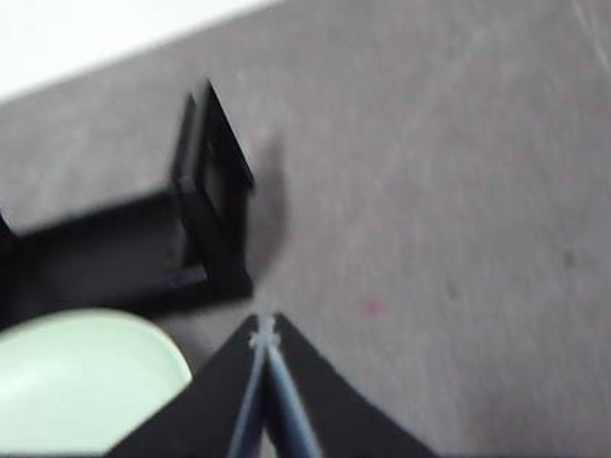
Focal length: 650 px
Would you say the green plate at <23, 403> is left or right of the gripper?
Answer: Left, judging by the image.
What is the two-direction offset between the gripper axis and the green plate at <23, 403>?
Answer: Move the gripper 12.9 cm left and 15.3 cm down.
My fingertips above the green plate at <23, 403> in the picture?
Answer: Yes.
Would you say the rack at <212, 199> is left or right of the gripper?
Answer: Left, judging by the image.
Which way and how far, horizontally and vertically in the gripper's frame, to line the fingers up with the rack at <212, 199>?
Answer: The sideways and vertical offset from the gripper's axis to the rack at <212, 199> is 2.8 cm left and 4.9 cm down.
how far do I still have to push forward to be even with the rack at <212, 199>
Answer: About 20.6 cm, forward only.
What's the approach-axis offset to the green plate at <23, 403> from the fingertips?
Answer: It's 17.1 cm.
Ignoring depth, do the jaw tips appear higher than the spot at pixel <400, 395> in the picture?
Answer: Yes.
